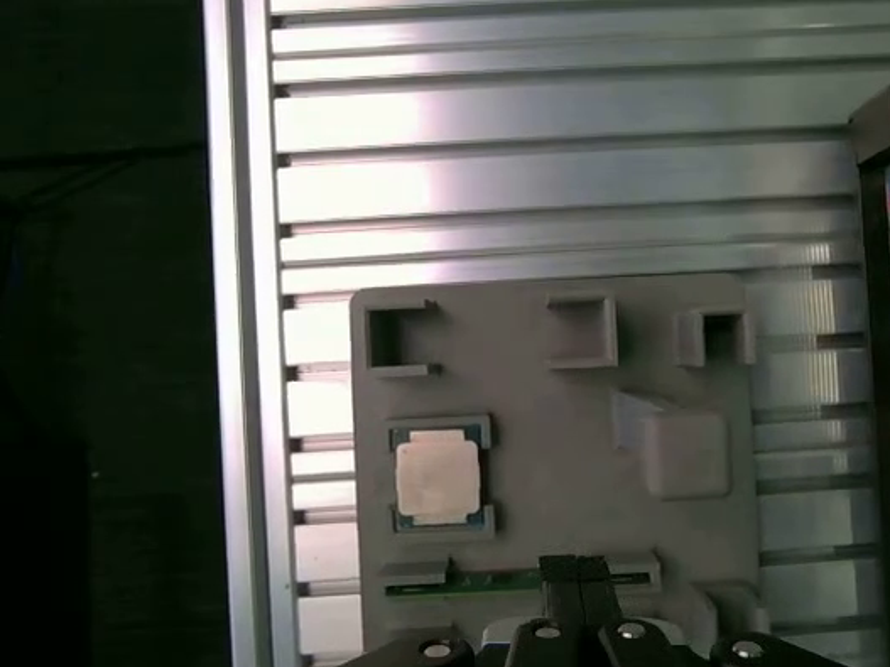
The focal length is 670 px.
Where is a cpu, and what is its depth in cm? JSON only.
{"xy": [438, 471], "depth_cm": 35.0}
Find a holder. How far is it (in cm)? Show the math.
Pixel: (554, 399)
Endpoints: (354, 477), (752, 459)
Apparent size = √((752 − 354)² + (477 − 459)²) = 398 px
True size ≈ 21.9 cm
Distance = focal length × true size ÷ apparent size = 670 × 21.9 ÷ 398 = 36.9 cm
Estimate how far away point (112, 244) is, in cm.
119.9
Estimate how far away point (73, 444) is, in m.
1.182
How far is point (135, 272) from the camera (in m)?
1.197
